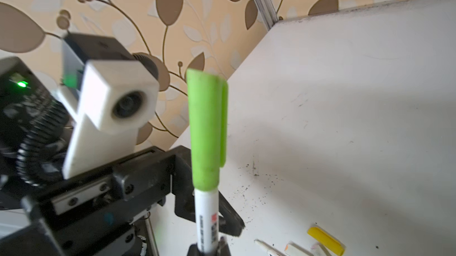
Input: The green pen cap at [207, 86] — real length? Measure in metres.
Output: about 0.041 m
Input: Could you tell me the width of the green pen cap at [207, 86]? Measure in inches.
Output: about 0.5 in
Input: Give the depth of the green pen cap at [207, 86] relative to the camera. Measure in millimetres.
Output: about 59 mm
